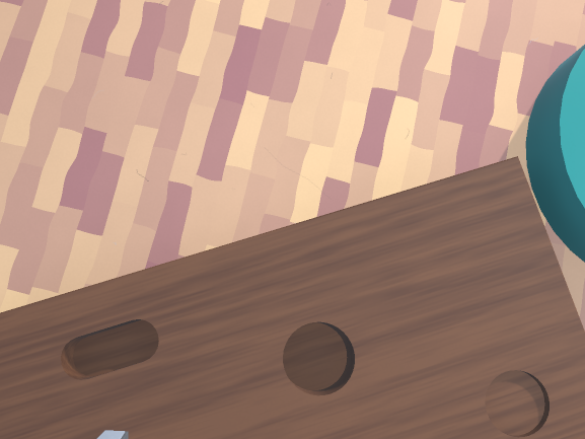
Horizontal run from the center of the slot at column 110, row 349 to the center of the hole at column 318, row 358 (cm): 6.9
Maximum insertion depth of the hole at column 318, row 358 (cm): 1.5
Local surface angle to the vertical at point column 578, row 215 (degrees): 0
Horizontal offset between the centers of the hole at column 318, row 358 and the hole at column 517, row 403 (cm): 6.7
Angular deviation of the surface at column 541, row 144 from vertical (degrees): 0
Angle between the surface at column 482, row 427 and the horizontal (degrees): 0
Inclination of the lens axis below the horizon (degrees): 78
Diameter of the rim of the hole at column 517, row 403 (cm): 2.2
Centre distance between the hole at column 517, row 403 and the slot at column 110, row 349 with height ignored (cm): 13.6
